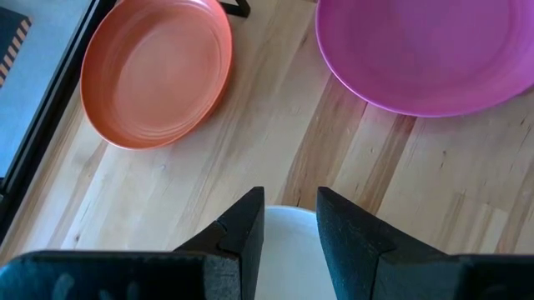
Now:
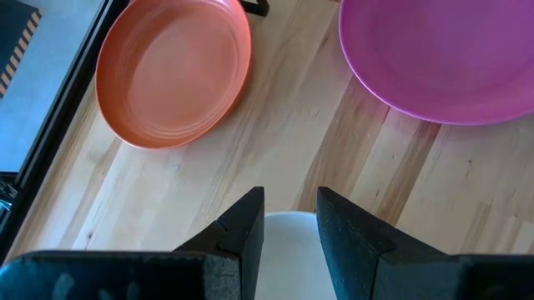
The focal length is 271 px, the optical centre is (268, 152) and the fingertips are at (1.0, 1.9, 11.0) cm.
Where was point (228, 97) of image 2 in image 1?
[210, 96]
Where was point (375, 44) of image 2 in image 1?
[351, 43]
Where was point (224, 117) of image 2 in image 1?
[206, 115]
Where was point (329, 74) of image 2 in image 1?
[309, 73]
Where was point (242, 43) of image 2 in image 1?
[223, 44]
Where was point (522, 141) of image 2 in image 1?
[493, 131]
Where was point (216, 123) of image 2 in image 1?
[199, 122]
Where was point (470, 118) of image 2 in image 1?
[442, 111]
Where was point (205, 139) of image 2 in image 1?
[190, 138]
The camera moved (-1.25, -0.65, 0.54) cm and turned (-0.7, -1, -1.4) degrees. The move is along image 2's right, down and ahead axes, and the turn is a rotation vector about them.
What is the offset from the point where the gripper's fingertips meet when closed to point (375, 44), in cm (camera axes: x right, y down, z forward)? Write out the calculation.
Same point in image 1: (351, 43)
Lens distortion: small
Corrected for the turn = (351, 43) rotated by (0.7, 1, 1.4) degrees = (359, 41)
Disparity in x = 359 - 375 = -16 px
Pixels from centre = 359 - 268 = 91 px
Depth = (focal length * move right - pixels from centre * move ahead) / disparity = (271 * (-1.25) - 91 * 0.54) / (-16) = (-338.75 - 49.14) / (-16) = -387.89 / (-16) = 24.2 cm
Right of the camera = (x - centre x) * depth / focal length = (375 - 268) * 24.2 / 271 = 9.6 cm
Down from the camera = (y - centre y) * depth / focal length = (44 - 152) * 24.2 / 271 = -9.6 cm
Offset = (right, down, depth) - fingertips = (9.6, -9.6, 24.2) - (1.0, 1.9, 11.0) = (8.6, -11.5, 13.2) cm
Would closing now pinch that exact spot? no
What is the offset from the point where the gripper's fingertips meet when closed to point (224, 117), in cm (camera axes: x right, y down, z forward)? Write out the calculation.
Same point in image 1: (206, 115)
Lens distortion: small
Corrected for the turn = (206, 115) rotated by (0.7, 1, 1.4) degrees = (212, 110)
Disparity in x = 212 - 224 = -12 px
Pixels from centre = 212 - 268 = -56 px
Depth = (focal length * move right - pixels from centre * move ahead) / disparity = (271 * (-1.25) - (-56) * 0.54) / (-12) = (-338.75 - (-30.24)) / (-12) = -308.51 / (-12) = 25.7 cm
Right of the camera = (x - centre x) * depth / focal length = (224 - 268) * 25.7 / 271 = -4.2 cm
Down from the camera = (y - centre y) * depth / focal length = (117 - 152) * 25.7 / 271 = -3.3 cm
Offset = (right, down, depth) - fingertips = (-4.2, -3.3, 25.7) - (1.0, 1.9, 11.0) = (-5.2, -5.2, 14.7) cm
Would closing now pinch that exact spot? no
